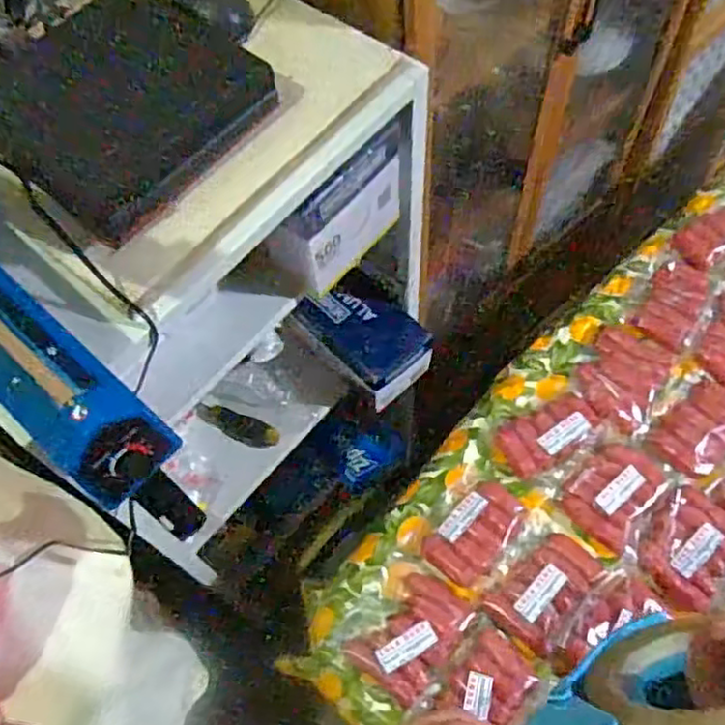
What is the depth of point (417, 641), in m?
0.771
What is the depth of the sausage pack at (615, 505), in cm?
84.1
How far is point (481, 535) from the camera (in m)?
0.813
